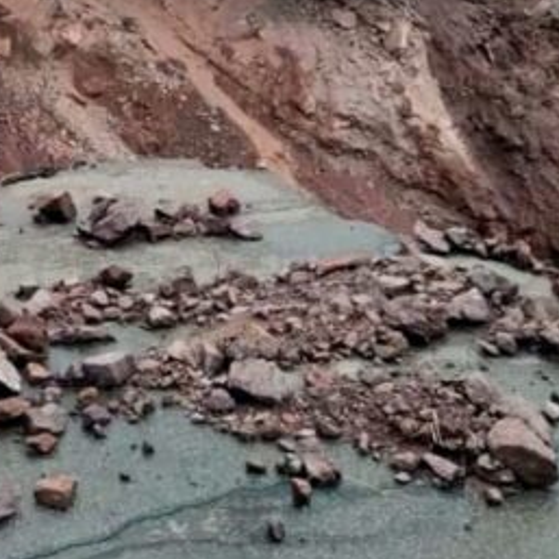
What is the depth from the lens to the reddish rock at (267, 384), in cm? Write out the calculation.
Edge pixels: (227, 369), (299, 393)
Real size across the view ~ 29.5 cm
Size in the image = sqrt((299 - 227)**2 + (393 - 369)**2) = 76 px
Focal length ~ 1200 px
Distance from the camera = focal length * real size / size in the image = 1200 * 29.5 / 76 = 465.8 cm
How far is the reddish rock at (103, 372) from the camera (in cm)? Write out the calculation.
Edge pixels: (81, 376), (135, 365)
Real size across the view ~ 21.3 cm
Size in the image = sqrt((135 - 81)**2 + (376 - 365)**2) = 55 px
Distance from the camera = focal length * real size / size in the image = 1200 * 21.3 / 55 = 464.7 cm
